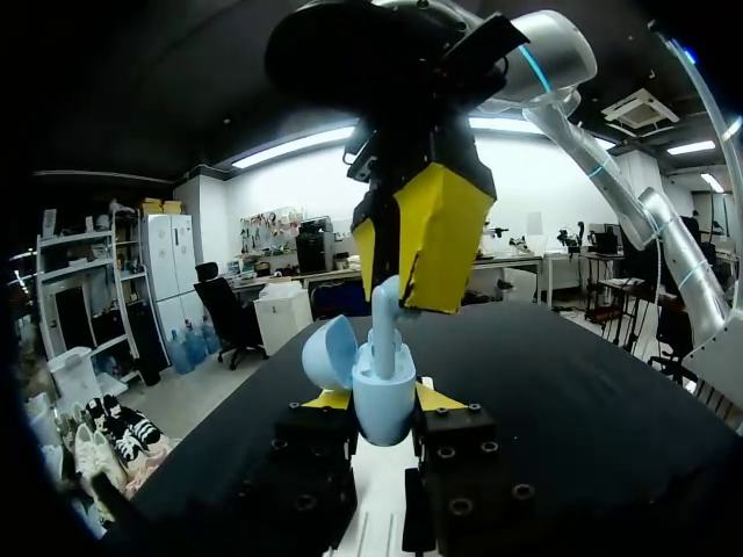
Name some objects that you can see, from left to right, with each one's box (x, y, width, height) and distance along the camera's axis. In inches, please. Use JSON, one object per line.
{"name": "blue water bottle", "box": [185, 319, 23, 48], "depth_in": 83.4}
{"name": "black office chair", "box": [194, 277, 74, 93], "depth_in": 84.5}
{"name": "blue water bottle", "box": [201, 314, 20, 40], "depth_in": 94.9}
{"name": "white storage bin", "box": [254, 289, 58, 66], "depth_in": 83.9}

